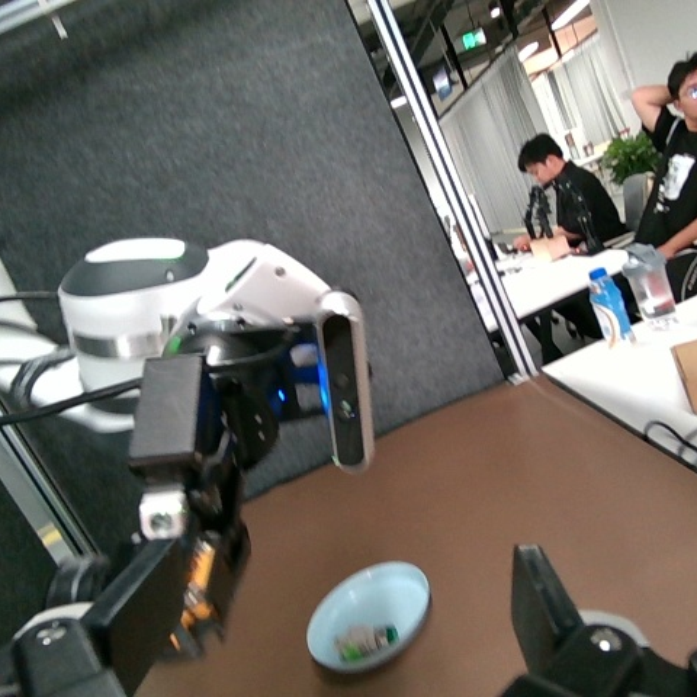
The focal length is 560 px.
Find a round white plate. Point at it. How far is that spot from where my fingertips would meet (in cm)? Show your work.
Where the fingertips would meet: at (352, 555), depth ≈ 16.4 cm
Round white plate: at (388, 594), depth ≈ 80.5 cm
Forward = object depth − fingertip depth = 80.5 − 16.4 = 64.1 cm
Right of the fingertips ≈ 0.9 cm
Down from the fingertips ≈ 29.0 cm
Straight-line distance = √(forward² + right² + down²) = √(64.1² + 0.9² + 29.0²) = 70.4 cm
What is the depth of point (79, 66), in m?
1.264
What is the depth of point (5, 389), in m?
0.483
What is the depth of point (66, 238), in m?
1.320
